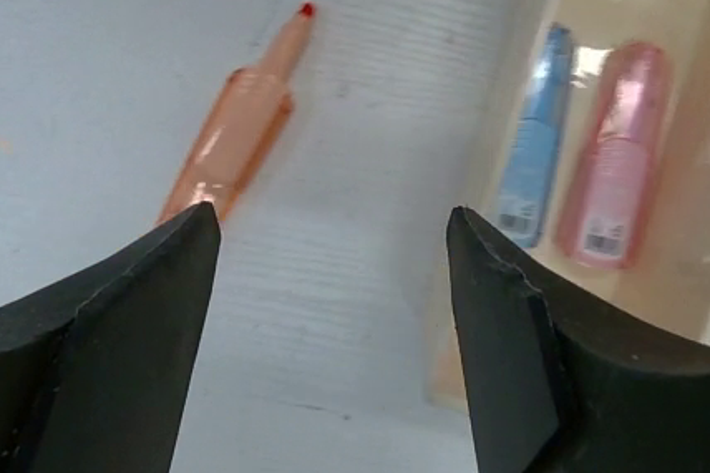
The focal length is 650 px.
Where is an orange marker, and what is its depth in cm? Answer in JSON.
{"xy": [234, 128], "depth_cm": 25.0}
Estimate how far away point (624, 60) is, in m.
0.250
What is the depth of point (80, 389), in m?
0.079
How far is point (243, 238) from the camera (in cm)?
26.4
